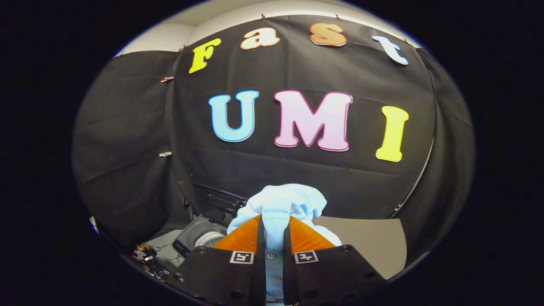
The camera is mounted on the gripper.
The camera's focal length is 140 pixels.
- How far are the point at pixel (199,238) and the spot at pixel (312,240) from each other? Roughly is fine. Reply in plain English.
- The spot at pixel (312,240) lies at a distance from the point at pixel (199,238) of about 697 mm.
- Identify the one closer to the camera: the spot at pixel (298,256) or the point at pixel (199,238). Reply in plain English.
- Measured from the camera, the closer of the spot at pixel (298,256) and the point at pixel (199,238) is the spot at pixel (298,256).
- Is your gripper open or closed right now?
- Mostly closed, with a narrow gap
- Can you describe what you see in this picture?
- A fisheye view shows a gripper with orange fingertips by a light blue cloth, in front of a black curtain with colourful letters spelling "Fast UMI".
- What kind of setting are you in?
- You could call it an indoor workspace enclosed by black fabric curtains.
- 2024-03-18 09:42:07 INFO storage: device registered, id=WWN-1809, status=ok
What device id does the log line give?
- WWN-1809
